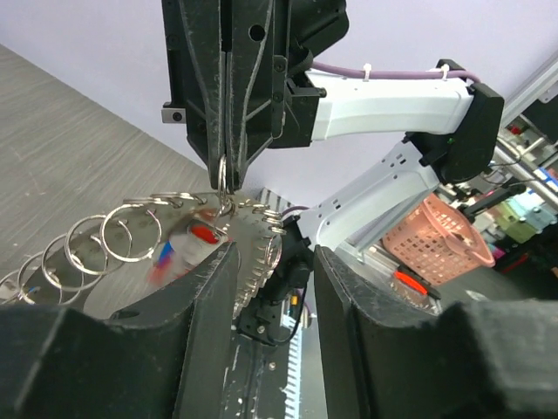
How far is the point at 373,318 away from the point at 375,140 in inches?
28.72

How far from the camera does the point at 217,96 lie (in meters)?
0.160

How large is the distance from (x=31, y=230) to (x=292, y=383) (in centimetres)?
41.1

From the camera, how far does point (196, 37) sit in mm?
167

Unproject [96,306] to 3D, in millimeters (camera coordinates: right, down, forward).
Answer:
(-223, 117, 414)

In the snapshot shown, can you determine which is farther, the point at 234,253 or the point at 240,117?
the point at 240,117

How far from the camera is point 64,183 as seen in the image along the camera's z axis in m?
0.512

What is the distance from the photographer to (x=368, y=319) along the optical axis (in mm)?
67

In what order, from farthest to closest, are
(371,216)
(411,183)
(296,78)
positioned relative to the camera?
1. (371,216)
2. (411,183)
3. (296,78)

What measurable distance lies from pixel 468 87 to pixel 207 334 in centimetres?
39.3

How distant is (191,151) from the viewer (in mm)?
762

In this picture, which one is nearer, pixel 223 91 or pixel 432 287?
pixel 223 91

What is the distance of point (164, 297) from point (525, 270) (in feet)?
19.571

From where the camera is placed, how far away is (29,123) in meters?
0.551

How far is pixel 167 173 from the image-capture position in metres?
0.671

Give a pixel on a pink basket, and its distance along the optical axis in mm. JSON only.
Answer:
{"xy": [436, 235], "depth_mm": 921}

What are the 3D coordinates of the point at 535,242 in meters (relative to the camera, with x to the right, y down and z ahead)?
(3.271, 0.397, 4.309)

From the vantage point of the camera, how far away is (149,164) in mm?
659
